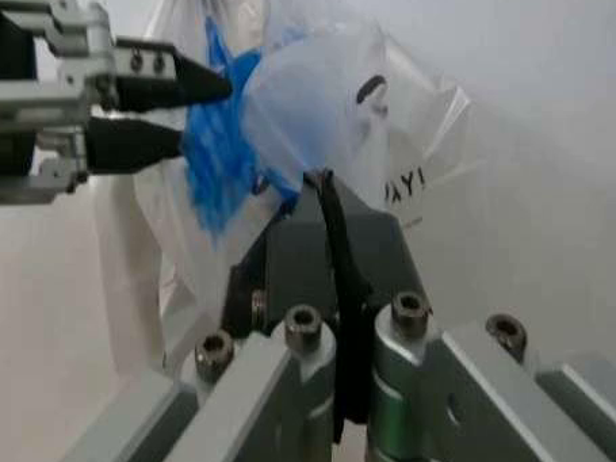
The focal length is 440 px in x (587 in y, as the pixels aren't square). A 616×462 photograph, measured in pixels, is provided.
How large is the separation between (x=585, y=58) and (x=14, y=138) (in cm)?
45.5

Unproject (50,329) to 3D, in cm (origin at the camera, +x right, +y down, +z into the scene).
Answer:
(-34.6, 10.0, 56.9)

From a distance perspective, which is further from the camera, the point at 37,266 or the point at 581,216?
the point at 37,266

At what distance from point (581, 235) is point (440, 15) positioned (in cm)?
21.6

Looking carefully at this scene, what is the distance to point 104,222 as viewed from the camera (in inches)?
16.48

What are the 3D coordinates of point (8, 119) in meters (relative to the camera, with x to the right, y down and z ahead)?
(-0.111, -0.031, 0.153)

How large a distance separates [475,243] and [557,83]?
0.136 m

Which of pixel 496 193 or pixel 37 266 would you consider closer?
pixel 496 193

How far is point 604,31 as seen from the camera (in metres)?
0.405

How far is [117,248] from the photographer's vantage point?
42.9 cm

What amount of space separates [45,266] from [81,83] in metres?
0.459

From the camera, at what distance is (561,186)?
1.459 ft

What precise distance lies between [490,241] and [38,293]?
0.554 metres

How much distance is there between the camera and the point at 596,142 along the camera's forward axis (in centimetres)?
43.1

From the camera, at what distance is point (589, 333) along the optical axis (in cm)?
47.9

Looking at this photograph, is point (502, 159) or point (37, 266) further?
point (37, 266)

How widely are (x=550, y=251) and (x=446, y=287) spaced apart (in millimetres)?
105

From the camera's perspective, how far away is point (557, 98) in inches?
16.70

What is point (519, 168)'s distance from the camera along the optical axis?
0.445m

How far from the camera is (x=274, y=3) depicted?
407 millimetres

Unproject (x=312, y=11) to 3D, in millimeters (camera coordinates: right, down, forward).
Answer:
(3, -160, 421)
